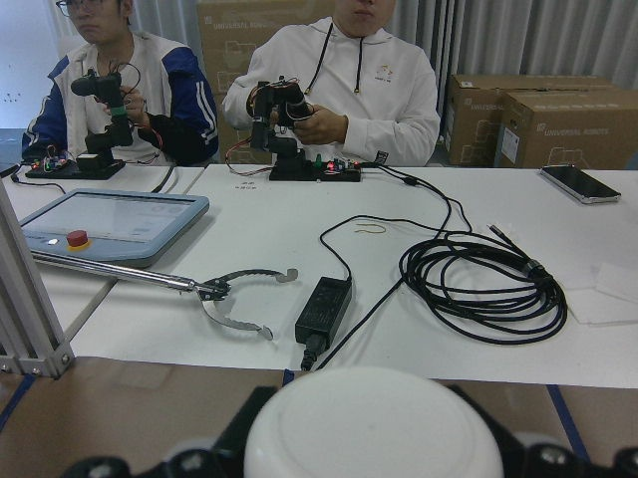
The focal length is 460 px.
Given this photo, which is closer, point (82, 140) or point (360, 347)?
point (360, 347)

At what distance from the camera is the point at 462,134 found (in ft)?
9.03

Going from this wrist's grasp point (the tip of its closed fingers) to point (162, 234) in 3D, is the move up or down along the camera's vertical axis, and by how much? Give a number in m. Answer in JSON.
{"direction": "up", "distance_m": 0.063}

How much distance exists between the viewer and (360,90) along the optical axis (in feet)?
4.08

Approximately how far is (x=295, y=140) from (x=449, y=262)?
1.492 feet

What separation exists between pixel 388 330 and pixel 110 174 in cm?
74.9

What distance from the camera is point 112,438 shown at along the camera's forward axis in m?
0.38

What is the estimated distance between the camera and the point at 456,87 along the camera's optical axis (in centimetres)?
275.1

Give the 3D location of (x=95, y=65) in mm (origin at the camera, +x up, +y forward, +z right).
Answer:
(499, 1338, -668)

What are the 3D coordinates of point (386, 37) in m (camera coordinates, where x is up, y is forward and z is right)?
(0.555, 1.284, 0.172)

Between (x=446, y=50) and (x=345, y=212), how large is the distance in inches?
93.09

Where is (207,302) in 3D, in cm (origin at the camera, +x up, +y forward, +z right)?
(-8.9, 62.3, -15.8)

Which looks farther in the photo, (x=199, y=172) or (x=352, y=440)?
(x=199, y=172)

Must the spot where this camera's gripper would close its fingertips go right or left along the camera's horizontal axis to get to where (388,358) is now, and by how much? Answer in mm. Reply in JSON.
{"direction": "right", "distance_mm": 65}

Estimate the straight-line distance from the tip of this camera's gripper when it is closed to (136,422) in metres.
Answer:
0.30

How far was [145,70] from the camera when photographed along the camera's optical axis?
1312mm

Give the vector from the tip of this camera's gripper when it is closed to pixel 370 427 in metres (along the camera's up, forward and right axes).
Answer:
(0.012, -0.044, 0.001)

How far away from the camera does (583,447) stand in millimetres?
360

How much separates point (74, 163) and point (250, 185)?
1.463ft

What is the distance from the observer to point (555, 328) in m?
0.58

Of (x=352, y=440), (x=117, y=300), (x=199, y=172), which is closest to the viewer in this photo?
(x=352, y=440)

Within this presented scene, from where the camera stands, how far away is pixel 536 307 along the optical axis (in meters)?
0.62

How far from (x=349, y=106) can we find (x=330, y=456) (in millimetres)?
1214

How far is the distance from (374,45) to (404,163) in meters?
0.34

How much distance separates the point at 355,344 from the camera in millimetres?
571

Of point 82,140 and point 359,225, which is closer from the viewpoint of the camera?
point 359,225

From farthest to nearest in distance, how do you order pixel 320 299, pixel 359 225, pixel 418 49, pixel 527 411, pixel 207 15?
1. pixel 207 15
2. pixel 418 49
3. pixel 359 225
4. pixel 320 299
5. pixel 527 411
